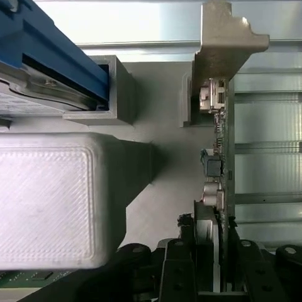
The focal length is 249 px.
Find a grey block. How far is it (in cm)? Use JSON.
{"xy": [44, 194], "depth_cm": 4.9}
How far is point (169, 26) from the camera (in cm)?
19.1
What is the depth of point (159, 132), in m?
0.188
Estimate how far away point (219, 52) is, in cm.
7.3
